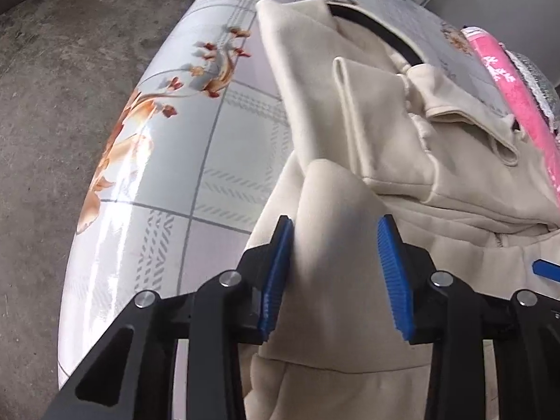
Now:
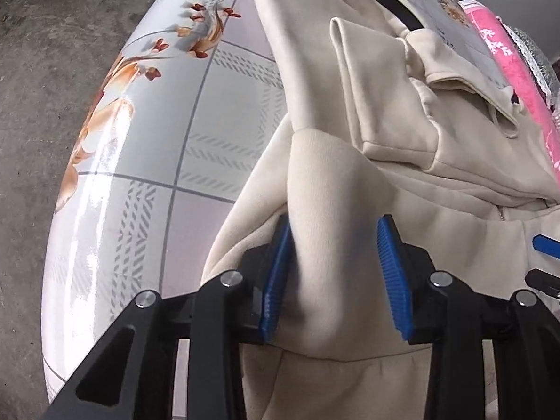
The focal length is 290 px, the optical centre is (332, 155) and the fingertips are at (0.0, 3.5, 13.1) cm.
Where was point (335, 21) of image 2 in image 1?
[338, 61]
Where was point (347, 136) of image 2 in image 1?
[350, 169]
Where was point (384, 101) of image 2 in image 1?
[383, 139]
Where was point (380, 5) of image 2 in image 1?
[382, 41]
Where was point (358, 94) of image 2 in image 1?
[359, 132]
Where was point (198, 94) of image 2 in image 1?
[212, 132]
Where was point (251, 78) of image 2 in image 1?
[260, 117]
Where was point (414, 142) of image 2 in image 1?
[412, 177]
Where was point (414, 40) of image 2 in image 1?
[415, 75]
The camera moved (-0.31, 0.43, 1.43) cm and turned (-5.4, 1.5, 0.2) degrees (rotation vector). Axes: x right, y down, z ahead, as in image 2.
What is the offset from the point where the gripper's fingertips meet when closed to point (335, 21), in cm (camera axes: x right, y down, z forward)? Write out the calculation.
In image 1: (338, 61)
Lens distortion: small
With the camera's turn undone = (338, 61) rotated by (5.4, -1.5, -0.2) degrees = (330, 30)
Disparity in y = 30 − 21 = 9 px, too small to triangulate
Estimated depth ≈ 19.7 cm
Right of the camera ≈ 0.2 cm
Down from the camera ≈ -9.9 cm
From the fingertips = (right, down, depth) − fingertips = (0.2, -9.9, 19.7) − (0.0, 3.5, 13.1) = (0.2, -13.4, 6.6) cm
If I closed now, would that point be between the fingertips? no
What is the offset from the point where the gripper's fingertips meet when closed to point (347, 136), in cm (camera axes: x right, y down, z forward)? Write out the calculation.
In image 1: (350, 169)
Lens distortion: small
With the camera's turn undone = (350, 169) rotated by (5.4, -1.5, -0.2) degrees = (342, 142)
Disparity in y = 142 − 136 = 6 px, too small to triangulate
Estimated depth ≈ 16.0 cm
Right of the camera = (x − centre x) × depth / focal length = (347 − 332) × 16.0 / 290 = 0.8 cm
Down from the camera = (y − centre y) × depth / focal length = (136 − 155) × 16.0 / 290 = -1.0 cm
From the fingertips = (right, down, depth) − fingertips = (0.8, -1.0, 16.0) − (0.0, 3.5, 13.1) = (0.8, -4.5, 2.9) cm
If I closed now, would that point be between the fingertips? no
